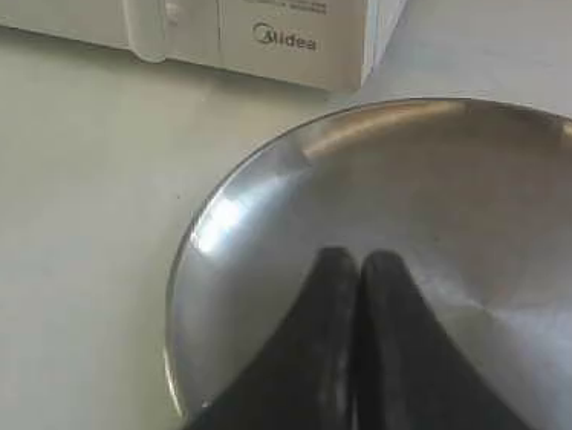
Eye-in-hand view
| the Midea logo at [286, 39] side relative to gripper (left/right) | Left. |
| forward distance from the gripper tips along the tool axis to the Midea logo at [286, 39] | 0.305 m. |
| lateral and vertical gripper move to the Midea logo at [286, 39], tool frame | Left by 0.036 m, down by 0.039 m. |
